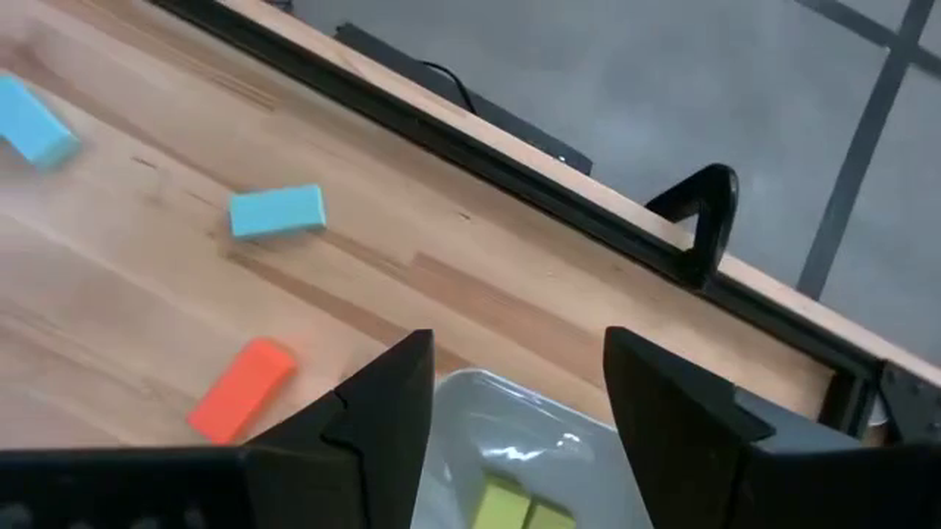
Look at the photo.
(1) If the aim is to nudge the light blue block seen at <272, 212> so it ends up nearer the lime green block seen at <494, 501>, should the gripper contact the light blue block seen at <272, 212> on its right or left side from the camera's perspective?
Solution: Left.
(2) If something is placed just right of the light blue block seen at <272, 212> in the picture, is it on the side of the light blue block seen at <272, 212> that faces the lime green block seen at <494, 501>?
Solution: Yes.
